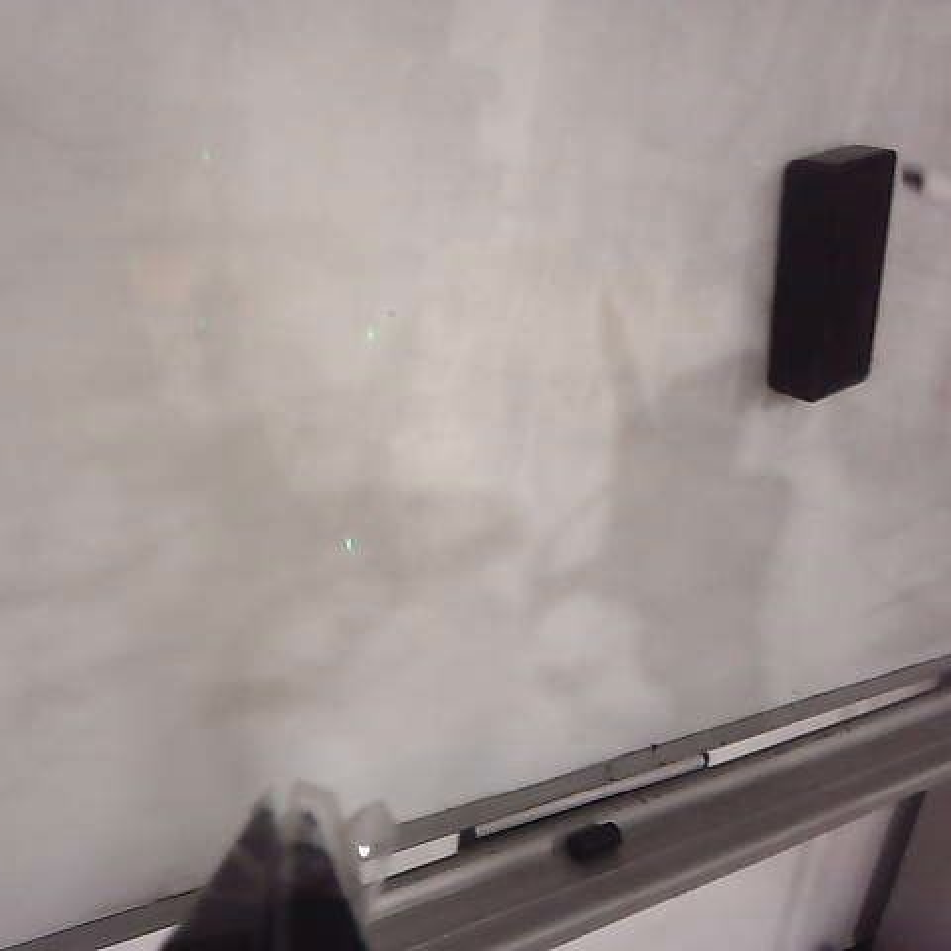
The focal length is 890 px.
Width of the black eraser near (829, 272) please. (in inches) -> 2.2 in
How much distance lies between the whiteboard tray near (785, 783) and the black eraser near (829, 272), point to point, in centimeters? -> 36.0 cm
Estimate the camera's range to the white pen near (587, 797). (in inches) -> 22.3 in
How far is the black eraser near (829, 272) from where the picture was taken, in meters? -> 0.450 m
